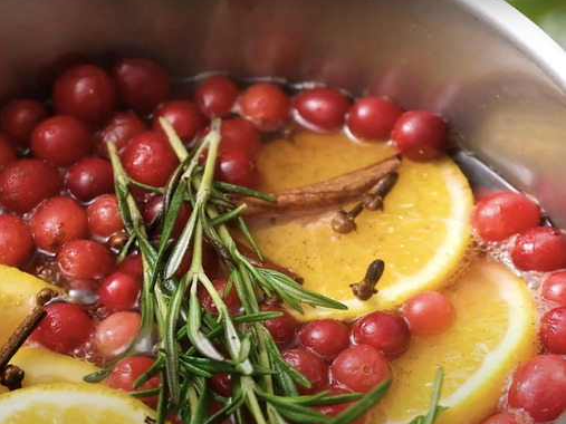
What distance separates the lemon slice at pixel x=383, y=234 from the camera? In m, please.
0.398 m
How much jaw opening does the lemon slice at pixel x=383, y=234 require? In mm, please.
60 mm
